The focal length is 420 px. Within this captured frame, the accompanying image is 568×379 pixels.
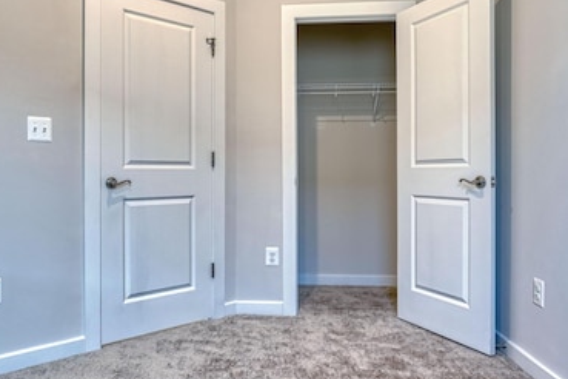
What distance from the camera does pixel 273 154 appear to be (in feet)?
9.14

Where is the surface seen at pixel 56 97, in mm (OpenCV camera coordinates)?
(-1125, -450, 1993)

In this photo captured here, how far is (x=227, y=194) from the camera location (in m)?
2.73

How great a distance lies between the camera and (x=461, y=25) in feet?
7.65

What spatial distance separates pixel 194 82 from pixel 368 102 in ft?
5.51

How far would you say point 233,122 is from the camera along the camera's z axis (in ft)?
9.08

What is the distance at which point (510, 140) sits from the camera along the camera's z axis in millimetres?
2235

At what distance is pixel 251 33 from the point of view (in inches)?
109

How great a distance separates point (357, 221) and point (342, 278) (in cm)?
50

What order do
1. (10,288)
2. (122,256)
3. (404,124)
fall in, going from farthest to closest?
1. (404,124)
2. (122,256)
3. (10,288)

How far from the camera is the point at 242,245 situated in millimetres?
2797

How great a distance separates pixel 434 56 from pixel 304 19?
33.9 inches

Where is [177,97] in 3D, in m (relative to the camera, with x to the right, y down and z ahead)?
(-0.64, -0.55, 2.47)

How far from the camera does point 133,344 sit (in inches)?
87.3

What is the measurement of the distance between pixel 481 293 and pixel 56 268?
2.14m

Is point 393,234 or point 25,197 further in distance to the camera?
point 393,234

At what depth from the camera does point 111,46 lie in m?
2.19

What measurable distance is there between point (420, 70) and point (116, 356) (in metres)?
2.31

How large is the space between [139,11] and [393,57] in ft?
7.17

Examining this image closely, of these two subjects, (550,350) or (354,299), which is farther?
(354,299)

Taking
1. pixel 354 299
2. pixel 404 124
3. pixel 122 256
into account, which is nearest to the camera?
pixel 122 256

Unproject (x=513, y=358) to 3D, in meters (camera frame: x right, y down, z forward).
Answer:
(1.10, 0.82, 2.15)

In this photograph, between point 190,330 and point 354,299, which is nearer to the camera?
point 190,330
